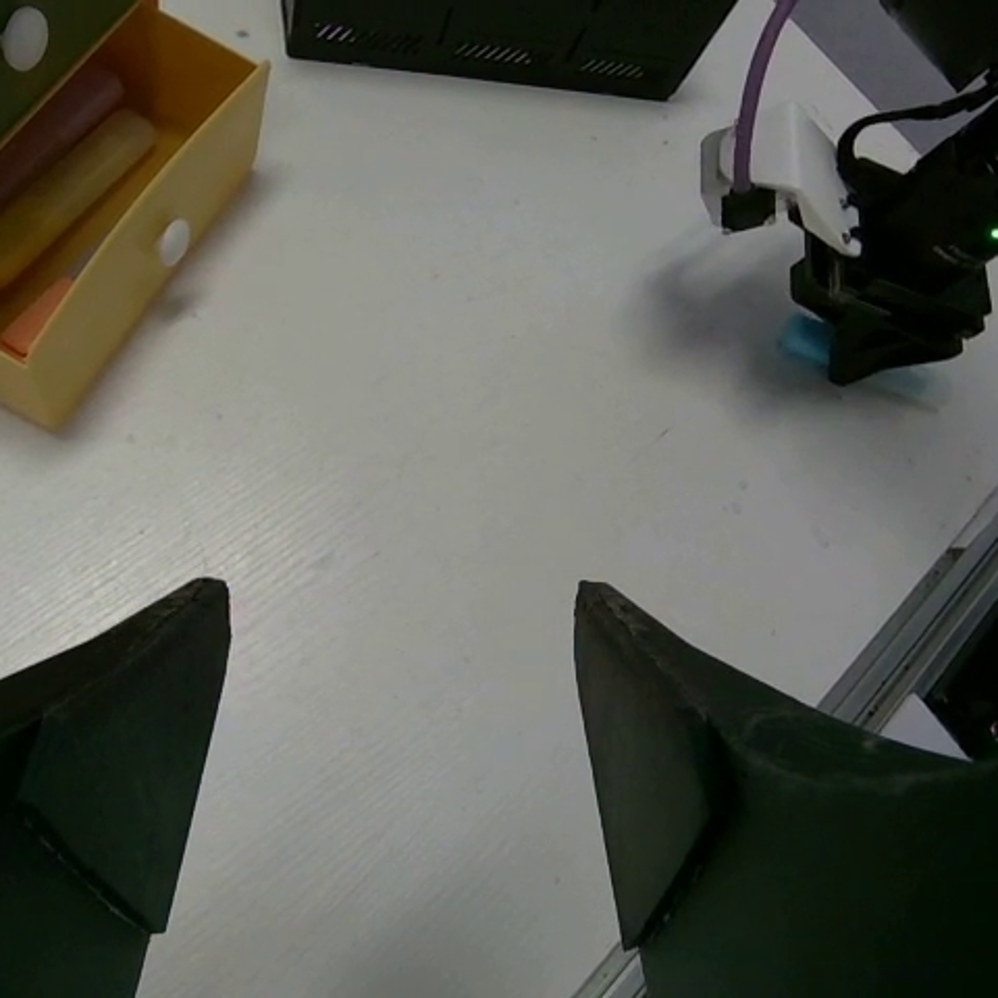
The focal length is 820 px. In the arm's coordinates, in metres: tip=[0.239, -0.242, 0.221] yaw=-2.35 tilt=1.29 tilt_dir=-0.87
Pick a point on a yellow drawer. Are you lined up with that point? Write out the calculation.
Yellow drawer: at (200, 92)
Spot straight below the gripper: (267, 733)
Gap right in the image ≈ -0.062 m
Gap up in the image ≈ 0.295 m
Image right, in the arm's axes = (cos(yaw), sin(yaw)) = (cos(-2.35), sin(-2.35)) = (-0.703, -0.711)
Image up, in the arm's axes = (-sin(yaw), cos(yaw)) = (0.711, -0.703)
Move = gap right * image right + gap up * image up = -0.062 * (-0.703, -0.711) + 0.295 * (0.711, -0.703) = (0.253, -0.163) m
Target = tip + move = (0.239, -0.242) + (0.253, -0.163) = (0.492, -0.405) m
Distance to move = sqrt(0.253^2 + (-0.163)^2) = 0.301 m
Lined up (within 0.02 m)? 0.301 >= 0.02, so no
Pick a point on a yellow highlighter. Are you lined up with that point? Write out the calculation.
Yellow highlighter: at (38, 217)
Spot straight below the gripper: (267, 733)
Gap right in the image ≈ -0.123 m
Gap up in the image ≈ 0.216 m
Image right, in the arm's axes = (cos(yaw), sin(yaw)) = (cos(-2.35), sin(-2.35)) = (-0.703, -0.711)
Image up, in the arm's axes = (-sin(yaw), cos(yaw)) = (0.711, -0.703)
Move = gap right * image right + gap up * image up = -0.123 * (-0.703, -0.711) + 0.216 * (0.711, -0.703) = (0.240, -0.064) m
Target = tip + move = (0.239, -0.242) + (0.240, -0.064) = (0.479, -0.306) m
Distance to move = sqrt(0.240^2 + (-0.064)^2) = 0.248 m
Lined up (within 0.02 m)? 0.248 >= 0.02, so no
